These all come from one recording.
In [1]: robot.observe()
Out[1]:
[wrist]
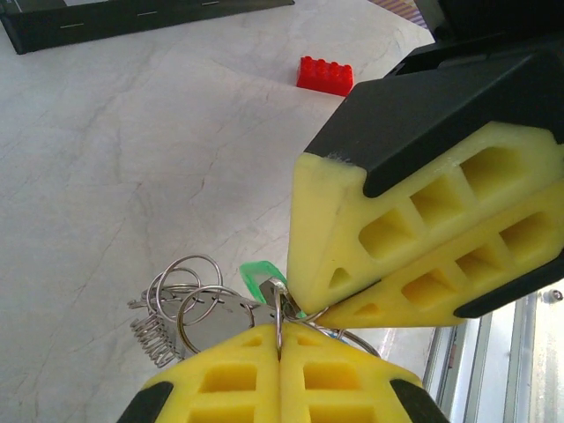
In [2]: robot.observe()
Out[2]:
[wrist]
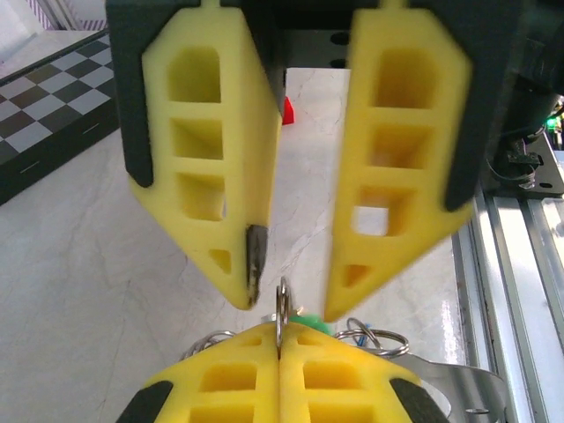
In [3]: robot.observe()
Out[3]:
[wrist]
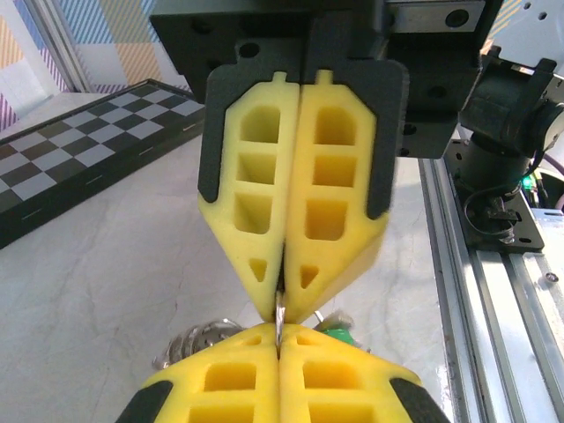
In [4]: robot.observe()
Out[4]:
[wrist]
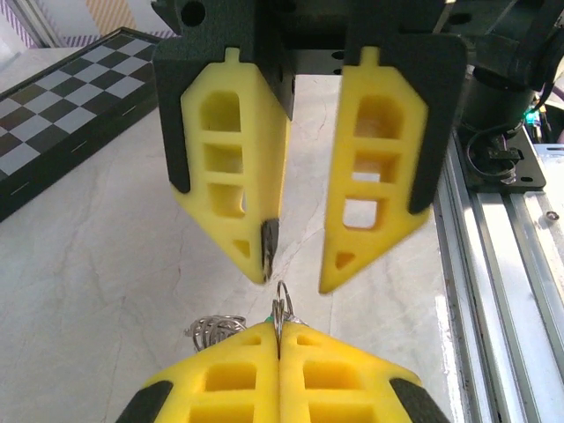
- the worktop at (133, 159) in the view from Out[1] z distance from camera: 0.31 meters.
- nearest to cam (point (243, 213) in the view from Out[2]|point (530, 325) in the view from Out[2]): Point (243, 213) in the view from Out[2].
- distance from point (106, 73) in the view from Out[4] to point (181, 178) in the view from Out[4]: 0.49 meters.
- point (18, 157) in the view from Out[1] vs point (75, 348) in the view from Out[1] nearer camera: Point (75, 348) in the view from Out[1].
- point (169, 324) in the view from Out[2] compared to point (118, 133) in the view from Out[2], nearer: Point (169, 324) in the view from Out[2].
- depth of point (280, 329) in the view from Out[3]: 0.08 meters.
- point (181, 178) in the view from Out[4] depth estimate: 0.09 meters.
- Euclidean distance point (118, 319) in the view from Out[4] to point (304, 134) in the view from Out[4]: 0.28 meters.
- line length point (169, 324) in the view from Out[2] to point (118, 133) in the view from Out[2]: 0.28 meters.
